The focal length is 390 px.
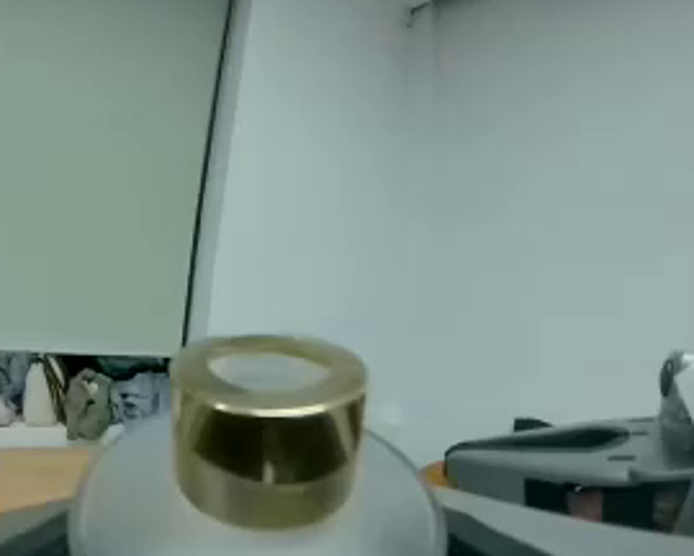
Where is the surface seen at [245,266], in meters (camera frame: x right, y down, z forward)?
(-0.435, -0.054, 1.644)

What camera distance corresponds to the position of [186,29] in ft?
5.213

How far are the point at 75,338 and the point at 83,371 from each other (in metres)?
0.149

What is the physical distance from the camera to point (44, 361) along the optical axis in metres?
1.240

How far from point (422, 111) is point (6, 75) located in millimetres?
2116

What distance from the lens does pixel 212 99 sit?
1713 millimetres

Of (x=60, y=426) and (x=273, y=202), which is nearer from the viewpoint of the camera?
(x=60, y=426)

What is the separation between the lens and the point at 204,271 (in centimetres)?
161.8

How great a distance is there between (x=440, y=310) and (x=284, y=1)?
1752 millimetres

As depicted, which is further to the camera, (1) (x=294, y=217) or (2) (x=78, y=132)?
(1) (x=294, y=217)

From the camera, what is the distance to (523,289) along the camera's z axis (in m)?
1.818

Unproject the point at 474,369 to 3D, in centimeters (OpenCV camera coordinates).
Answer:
(63.8, 44.0, 191.7)

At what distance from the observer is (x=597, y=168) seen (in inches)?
64.14

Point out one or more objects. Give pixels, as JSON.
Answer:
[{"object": "gold cap", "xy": [268, 423]}, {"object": "container", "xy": [253, 546]}]

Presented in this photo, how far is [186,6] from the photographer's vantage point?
157.9 centimetres

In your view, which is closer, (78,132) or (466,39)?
(78,132)

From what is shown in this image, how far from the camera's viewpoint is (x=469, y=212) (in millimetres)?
2062

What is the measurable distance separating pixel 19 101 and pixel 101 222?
1.994 ft
